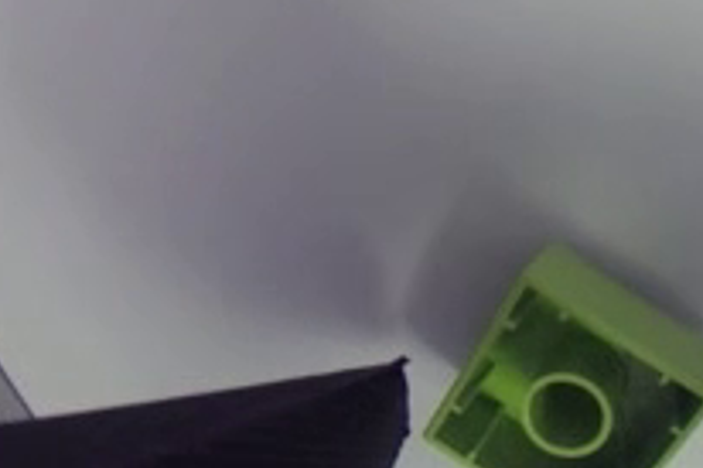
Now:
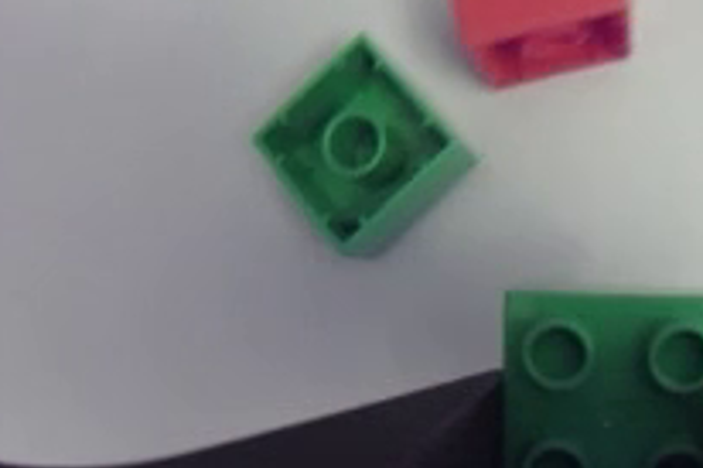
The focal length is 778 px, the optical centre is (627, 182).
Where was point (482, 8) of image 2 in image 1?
out of view
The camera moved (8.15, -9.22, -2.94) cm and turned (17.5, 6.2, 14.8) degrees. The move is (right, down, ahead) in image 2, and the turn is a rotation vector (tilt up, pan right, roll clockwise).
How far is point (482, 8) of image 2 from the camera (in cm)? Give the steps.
In image 1: out of view, so can't triangulate
Depth ≈ 13.7 cm
